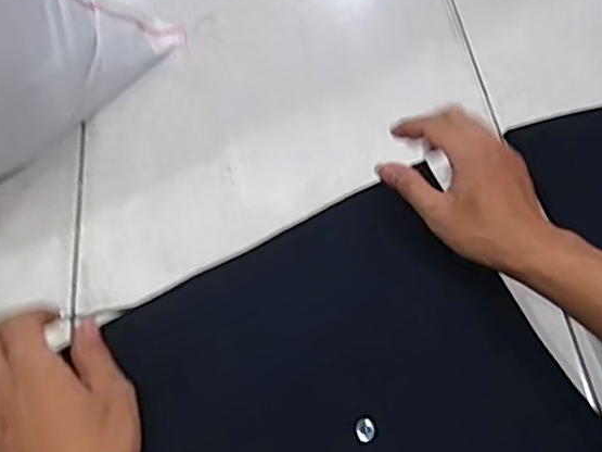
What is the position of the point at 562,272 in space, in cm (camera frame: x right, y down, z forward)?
(17.2, 3.0, 40.7)

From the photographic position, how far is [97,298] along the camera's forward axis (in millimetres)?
571

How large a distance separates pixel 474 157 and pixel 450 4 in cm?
34.0

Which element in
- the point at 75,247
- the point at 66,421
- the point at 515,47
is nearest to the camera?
the point at 66,421

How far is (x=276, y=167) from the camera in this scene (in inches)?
24.64

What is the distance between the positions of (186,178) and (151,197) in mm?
34

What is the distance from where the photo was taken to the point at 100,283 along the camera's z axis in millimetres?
578

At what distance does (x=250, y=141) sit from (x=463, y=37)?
0.867 ft

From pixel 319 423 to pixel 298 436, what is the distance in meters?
0.01

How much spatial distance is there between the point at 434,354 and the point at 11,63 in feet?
1.30

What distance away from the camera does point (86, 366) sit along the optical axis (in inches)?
17.10

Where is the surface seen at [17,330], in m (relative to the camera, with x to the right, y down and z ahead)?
(-0.166, 0.060, 0.431)

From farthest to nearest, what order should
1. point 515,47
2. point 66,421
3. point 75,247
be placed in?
point 515,47
point 75,247
point 66,421

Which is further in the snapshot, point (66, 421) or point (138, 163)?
point (138, 163)

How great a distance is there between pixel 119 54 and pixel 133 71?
23mm

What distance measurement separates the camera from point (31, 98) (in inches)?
22.44

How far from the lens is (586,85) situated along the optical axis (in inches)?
25.80

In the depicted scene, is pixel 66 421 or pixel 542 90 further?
pixel 542 90

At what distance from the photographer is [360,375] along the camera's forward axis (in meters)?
0.43

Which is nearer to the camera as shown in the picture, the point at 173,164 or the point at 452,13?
the point at 173,164

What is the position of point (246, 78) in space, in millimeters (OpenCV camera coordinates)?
(-52, -153, 668)

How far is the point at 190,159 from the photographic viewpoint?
2.078ft

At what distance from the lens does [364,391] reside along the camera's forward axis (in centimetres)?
42.9
